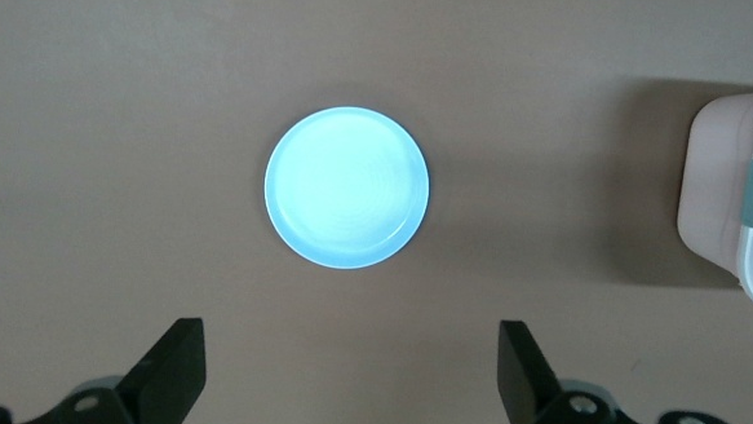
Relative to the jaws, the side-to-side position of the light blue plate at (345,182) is 0.033 metres left.
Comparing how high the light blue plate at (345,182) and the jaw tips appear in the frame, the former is higher.
